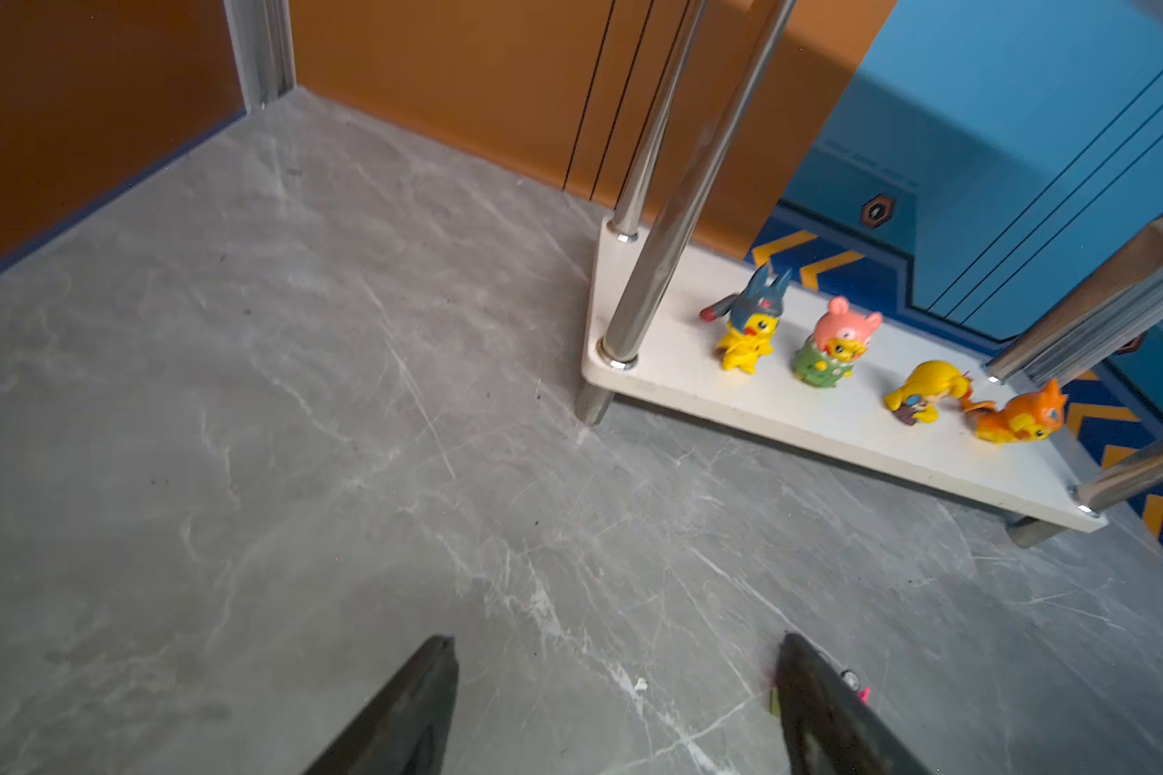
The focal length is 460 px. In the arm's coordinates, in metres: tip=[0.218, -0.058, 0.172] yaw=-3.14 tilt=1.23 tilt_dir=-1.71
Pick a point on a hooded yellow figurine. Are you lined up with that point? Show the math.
Hooded yellow figurine: at (934, 380)
Going straight down, the gripper lands at: (480, 766)
Error right in the image ≈ 0.295 m
Error up in the image ≈ 0.228 m
Image right, in the arm's axes = (cos(yaw), sin(yaw)) = (cos(-3.14), sin(-3.14)) = (-1.000, -0.002)
Image up, in the arm's axes = (-sin(yaw), cos(yaw)) = (0.002, -1.000)
Move = error right × image right + error up × image up = 0.295 × (-1.000, -0.002) + 0.228 × (0.002, -1.000) = (-0.295, -0.229) m
Goal = tip + move = (0.218, -0.058) + (-0.295, -0.229) = (-0.077, -0.287) m
Distance to move = √((-0.295)² + (-0.229)²) = 0.373 m
Lined up (within 0.02 m)? 0.373 ≥ 0.02, so no
